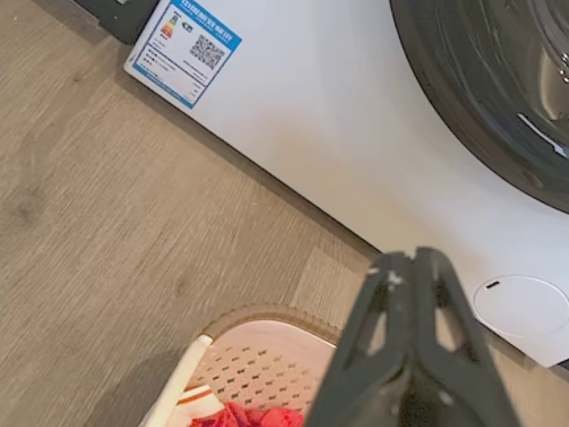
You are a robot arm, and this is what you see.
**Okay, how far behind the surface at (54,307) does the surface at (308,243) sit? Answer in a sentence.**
The depth of the surface at (308,243) exceeds that of the surface at (54,307) by 0.170 m.

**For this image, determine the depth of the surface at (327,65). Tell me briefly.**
The camera depth at the surface at (327,65) is 0.588 m.

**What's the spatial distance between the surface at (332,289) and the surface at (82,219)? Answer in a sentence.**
Going straight from the surface at (332,289) to the surface at (82,219) covers 0.258 m.

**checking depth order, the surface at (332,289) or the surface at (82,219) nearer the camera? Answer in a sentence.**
Comparing the surface at (332,289) with the surface at (82,219), the nearer to the camera is the surface at (82,219).

